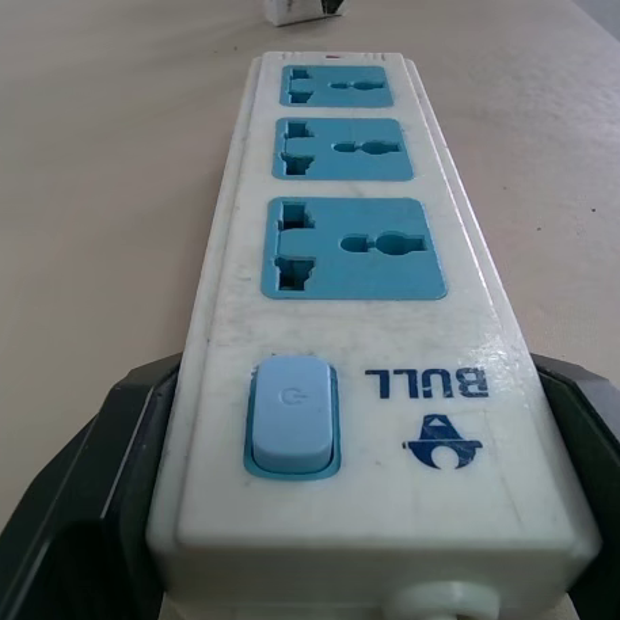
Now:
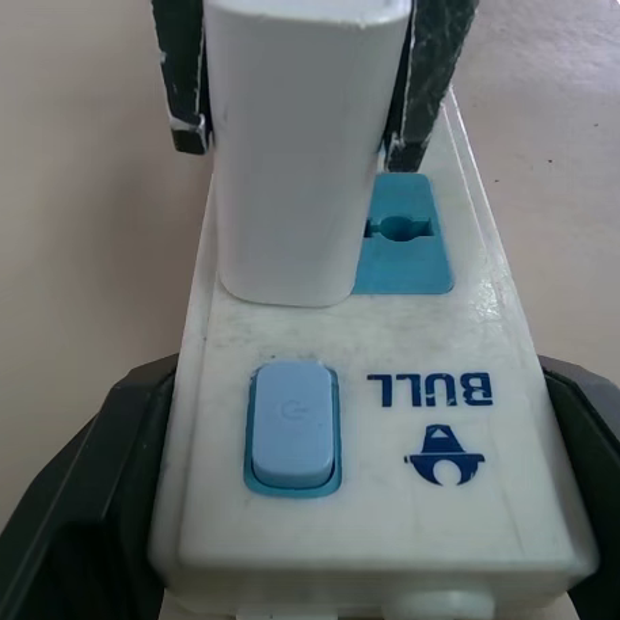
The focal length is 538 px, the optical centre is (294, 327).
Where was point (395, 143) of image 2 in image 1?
moved
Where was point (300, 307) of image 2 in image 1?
moved
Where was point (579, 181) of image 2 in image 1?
out of view
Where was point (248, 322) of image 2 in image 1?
moved
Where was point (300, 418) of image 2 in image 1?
moved
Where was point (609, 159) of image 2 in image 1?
out of view
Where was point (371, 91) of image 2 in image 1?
moved
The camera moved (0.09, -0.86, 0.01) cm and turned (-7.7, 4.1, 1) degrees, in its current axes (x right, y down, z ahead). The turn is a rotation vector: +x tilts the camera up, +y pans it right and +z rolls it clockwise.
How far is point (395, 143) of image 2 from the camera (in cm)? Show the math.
In image 1: it moved, so can't triangulate
Depth ≈ 7.2 cm
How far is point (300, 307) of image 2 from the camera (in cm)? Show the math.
In image 1: it moved, so can't triangulate
Depth ≈ 9.4 cm
